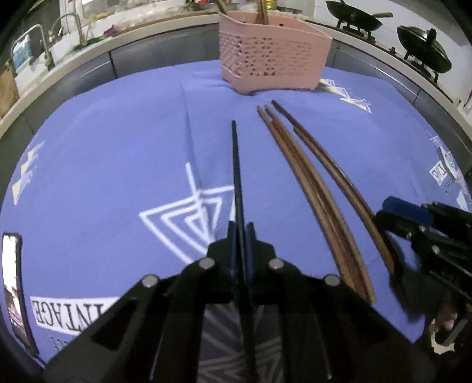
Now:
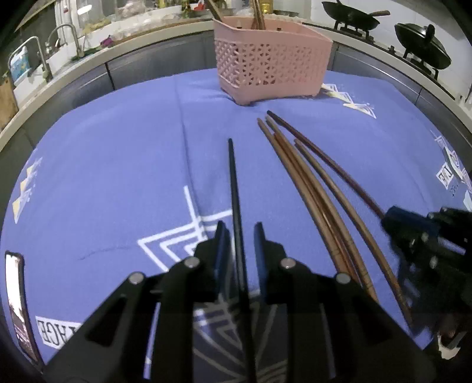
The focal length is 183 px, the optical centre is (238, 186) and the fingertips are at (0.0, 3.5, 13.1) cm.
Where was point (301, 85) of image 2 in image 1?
[300, 79]
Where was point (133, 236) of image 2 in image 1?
[134, 210]
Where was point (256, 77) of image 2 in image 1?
[258, 68]
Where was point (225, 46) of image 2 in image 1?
[230, 38]
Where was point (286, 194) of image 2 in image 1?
[282, 175]
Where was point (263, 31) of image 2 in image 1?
[266, 26]
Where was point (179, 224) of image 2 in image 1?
[180, 197]
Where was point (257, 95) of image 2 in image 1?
[258, 86]
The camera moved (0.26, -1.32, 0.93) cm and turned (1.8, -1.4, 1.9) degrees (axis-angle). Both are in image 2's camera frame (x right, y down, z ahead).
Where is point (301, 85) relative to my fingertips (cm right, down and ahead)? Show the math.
Same point in image 1: (300, 79)
Lens distortion: too large to triangulate
Depth by eye: about 23.2 cm
Right of the camera: about 9.4 cm
Down from the camera: about -15.2 cm
Offset = (right, down, depth) - fingertips = (9.4, -15.2, 23.2) - (0.0, 3.5, 13.1) = (9.4, -18.7, 10.1) cm
Between the fingers? no
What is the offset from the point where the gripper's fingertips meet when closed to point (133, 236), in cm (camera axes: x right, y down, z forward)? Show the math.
Same point in image 1: (134, 210)
Lens distortion: too large to triangulate
Depth by eye: about 12.3 cm
Right of the camera: about -8.3 cm
Down from the camera: about 3.9 cm
Offset = (right, down, depth) - fingertips = (-8.3, 3.9, 12.3) - (0.0, 3.5, 13.1) = (-8.3, 0.4, -0.8) cm
Between the fingers? no
